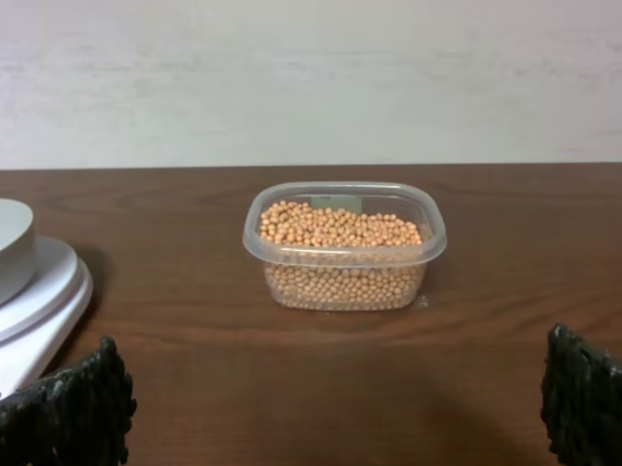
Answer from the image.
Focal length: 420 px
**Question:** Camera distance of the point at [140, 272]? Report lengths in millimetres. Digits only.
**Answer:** 409

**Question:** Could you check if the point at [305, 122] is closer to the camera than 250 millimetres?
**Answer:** No

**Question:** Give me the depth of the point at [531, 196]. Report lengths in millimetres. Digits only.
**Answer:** 527

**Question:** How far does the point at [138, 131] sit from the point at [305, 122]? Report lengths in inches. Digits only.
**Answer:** 9.2

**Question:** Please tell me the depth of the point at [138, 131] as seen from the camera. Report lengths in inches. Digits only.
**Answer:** 23.4

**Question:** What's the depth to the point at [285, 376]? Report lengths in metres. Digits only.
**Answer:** 0.300

